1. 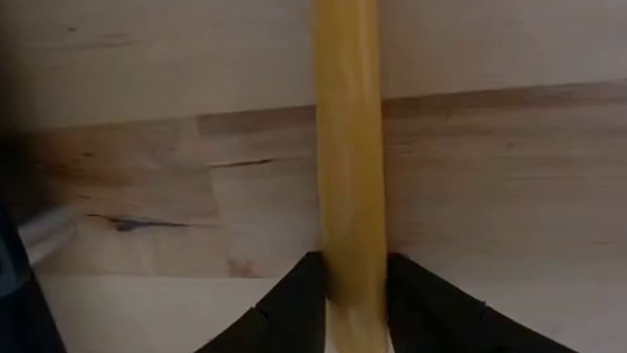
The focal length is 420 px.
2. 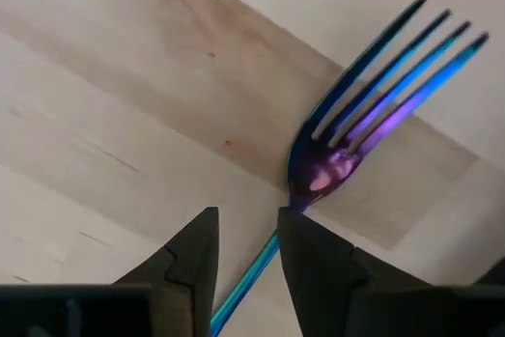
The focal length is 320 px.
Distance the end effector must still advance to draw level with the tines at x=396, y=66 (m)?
0.005 m

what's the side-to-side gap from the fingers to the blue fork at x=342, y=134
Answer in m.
0.029 m to the right

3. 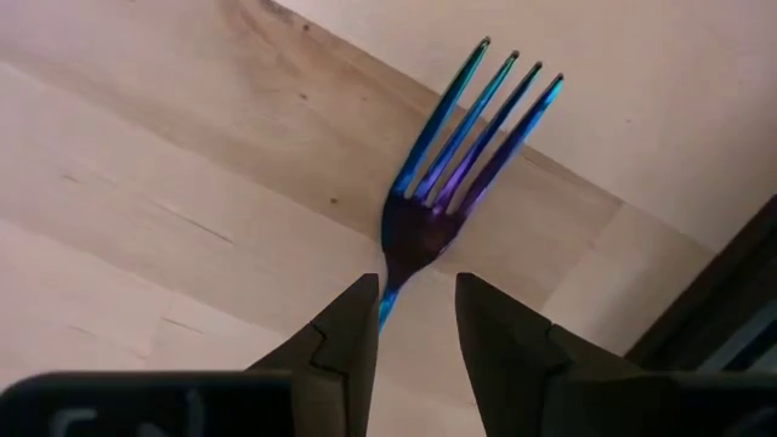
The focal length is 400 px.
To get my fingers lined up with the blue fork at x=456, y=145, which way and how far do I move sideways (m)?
0.008 m to the right

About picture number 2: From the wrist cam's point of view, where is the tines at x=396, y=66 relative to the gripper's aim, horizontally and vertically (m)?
0.043 m to the right, 0.050 m up

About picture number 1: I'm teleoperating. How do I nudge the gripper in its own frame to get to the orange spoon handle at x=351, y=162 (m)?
0.003 m to the left, 0.034 m up, 0.010 m back

